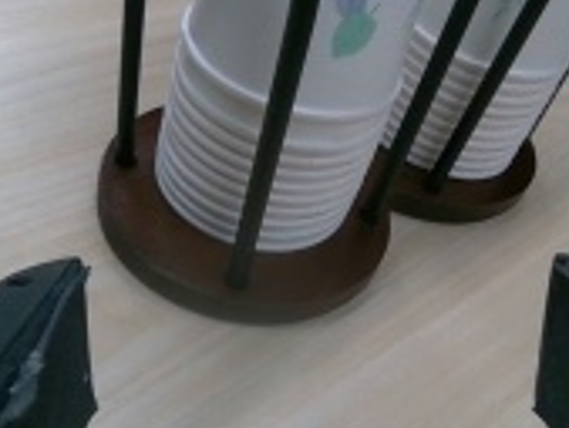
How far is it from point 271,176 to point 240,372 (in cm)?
6.4

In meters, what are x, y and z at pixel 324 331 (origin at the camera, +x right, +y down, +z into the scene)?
(0.013, 0.039, 0.243)

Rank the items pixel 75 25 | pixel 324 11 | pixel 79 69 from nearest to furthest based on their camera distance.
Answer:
1. pixel 324 11
2. pixel 79 69
3. pixel 75 25

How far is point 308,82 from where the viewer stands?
20.3 centimetres

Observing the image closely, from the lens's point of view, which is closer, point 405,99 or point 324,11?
point 324,11

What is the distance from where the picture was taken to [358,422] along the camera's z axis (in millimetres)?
220

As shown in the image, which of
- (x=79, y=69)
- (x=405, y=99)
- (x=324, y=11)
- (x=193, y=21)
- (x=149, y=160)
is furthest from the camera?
(x=79, y=69)

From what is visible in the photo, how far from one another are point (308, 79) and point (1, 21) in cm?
18.4

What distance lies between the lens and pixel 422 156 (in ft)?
0.98

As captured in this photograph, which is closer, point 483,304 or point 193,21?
point 193,21

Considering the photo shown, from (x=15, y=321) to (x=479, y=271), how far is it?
0.23 meters

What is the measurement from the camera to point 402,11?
20.2 cm

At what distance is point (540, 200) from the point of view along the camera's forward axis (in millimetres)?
332

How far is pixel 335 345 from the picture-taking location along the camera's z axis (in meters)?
0.24

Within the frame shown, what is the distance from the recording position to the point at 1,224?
23.9cm

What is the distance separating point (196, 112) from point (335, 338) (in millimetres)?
86

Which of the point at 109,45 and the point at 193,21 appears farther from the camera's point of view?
the point at 109,45

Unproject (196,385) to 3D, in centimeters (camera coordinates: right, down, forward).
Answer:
(-2.6, 5.1, 21.4)

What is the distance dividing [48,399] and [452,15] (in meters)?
0.18

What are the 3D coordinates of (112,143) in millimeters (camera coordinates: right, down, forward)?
(-62, -25, 263)

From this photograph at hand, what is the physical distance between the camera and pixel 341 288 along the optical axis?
0.24 meters

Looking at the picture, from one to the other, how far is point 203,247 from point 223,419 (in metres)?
0.06

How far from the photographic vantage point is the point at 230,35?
0.672 feet
